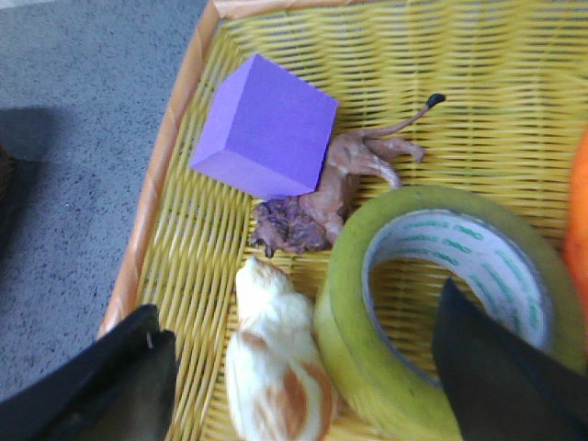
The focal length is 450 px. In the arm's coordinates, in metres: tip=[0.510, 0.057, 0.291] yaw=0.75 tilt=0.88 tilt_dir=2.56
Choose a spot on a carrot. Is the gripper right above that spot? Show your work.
Carrot: at (576, 234)
Where the gripper would land: (357, 376)
Error right in the picture ≈ 0.105 m
Error up in the picture ≈ 0.065 m
Picture right, in the arm's axes = (cos(yaw), sin(yaw)) = (cos(0.75), sin(0.75)) = (0.732, 0.682)
Picture up, in the arm's axes = (-sin(yaw), cos(yaw)) = (-0.682, 0.732)
Move = error right · picture right + error up · picture up = 0.105 · (0.732, 0.682) + 0.065 · (-0.682, 0.732) = (0.033, 0.119) m
Target = tip + move = (0.510, 0.057) + (0.033, 0.119) = (0.543, 0.176) m
Distance to move = √(0.033² + 0.119²) = 0.123 m
Lined up (within 0.02 m)? 0.123 ≥ 0.02, so no
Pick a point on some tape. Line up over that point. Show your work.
Tape: at (450, 227)
Where the gripper would land: (357, 376)
Error right in the picture ≈ 0.048 m
Error up in the picture ≈ 0.069 m
Picture right, in the arm's axes = (cos(yaw), sin(yaw)) = (cos(0.75), sin(0.75)) = (0.732, 0.682)
Picture up, in the arm's axes = (-sin(yaw), cos(yaw)) = (-0.682, 0.732)
Move = error right · picture right + error up · picture up = 0.048 · (0.732, 0.682) + 0.069 · (-0.682, 0.732) = (-0.012, 0.083) m
Target = tip + move = (0.510, 0.057) + (-0.012, 0.083) = (0.498, 0.140) m
Distance to move = √((-0.012)² + 0.083²) = 0.084 m
Already lined up (within 0.02 m)? 0.084 ≥ 0.02, so no
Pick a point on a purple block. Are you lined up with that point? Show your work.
Purple block: at (266, 132)
Where the gripper would land: (357, 376)
Error right in the picture ≈ -0.037 m
Error up in the picture ≈ 0.126 m
Picture right, in the arm's axes = (cos(yaw), sin(yaw)) = (cos(0.75), sin(0.75)) = (0.732, 0.682)
Picture up, in the arm's axes = (-sin(yaw), cos(yaw)) = (-0.682, 0.732)
Move = error right · picture right + error up · picture up = -0.037 · (0.732, 0.682) + 0.126 · (-0.682, 0.732) = (-0.113, 0.067) m
Target = tip + move = (0.510, 0.057) + (-0.113, 0.067) = (0.397, 0.124) m
Distance to move = √((-0.113)² + 0.067²) = 0.131 m
Lined up (within 0.02 m)? 0.131 ≥ 0.02, so no
